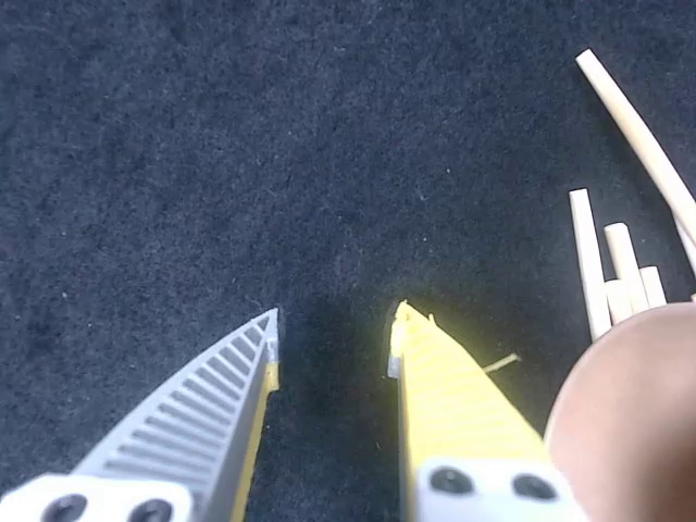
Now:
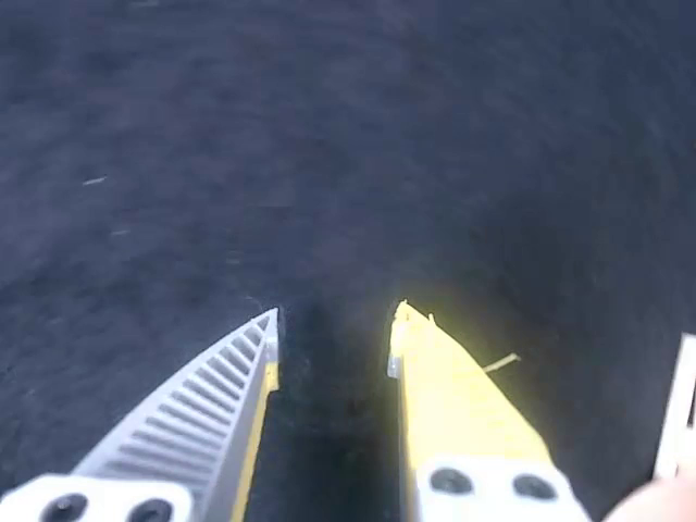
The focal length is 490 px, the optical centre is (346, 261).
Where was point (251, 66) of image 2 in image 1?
[24, 101]
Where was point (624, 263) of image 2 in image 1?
[482, 154]
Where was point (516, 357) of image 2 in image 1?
moved
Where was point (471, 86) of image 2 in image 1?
[250, 34]
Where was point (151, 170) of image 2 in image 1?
out of view
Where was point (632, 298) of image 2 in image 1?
[504, 187]
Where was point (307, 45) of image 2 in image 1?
[69, 58]
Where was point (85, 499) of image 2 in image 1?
on the gripper
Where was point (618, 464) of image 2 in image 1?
[555, 362]
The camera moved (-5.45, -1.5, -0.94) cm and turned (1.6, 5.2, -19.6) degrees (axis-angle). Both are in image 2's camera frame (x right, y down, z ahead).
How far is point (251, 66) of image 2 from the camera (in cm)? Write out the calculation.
In image 1: (24, 101)
Lens distortion: small
Corrected for the turn = (24, 101) rotated by (-1.6, -5.2, 19.6) degrees = (37, -4)
Parallax in x = 37 − 251 = -214 px
Pixels from centre = 37 − 346 = -309 px
Depth = (focal length × move right − pixels from centre × move ahead) ÷ parallax = (490 × (-5.45) − (-309) × (-0.94)) ÷ (-214) = (-2670.5 − 290.46) ÷ (-214) = -2960.96 ÷ (-214) = 13.8 cm
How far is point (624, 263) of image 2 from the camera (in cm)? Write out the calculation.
In image 1: (482, 154)
Lens distortion: small
Corrected for the turn = (482, 154) rotated by (-1.6, -5.2, 19.6) degrees = (460, 213)
Parallax in x = 460 − 624 = -164 px
Pixels from centre = 460 − 346 = 114 px
Depth = (focal length × move right − pixels from centre × move ahead) ÷ parallax = (490 × (-5.45) − 114 × (-0.94)) ÷ (-164) = (-2670.5 − (-107.16)) ÷ (-164) = -2563.34 ÷ (-164) = 15.6 cm
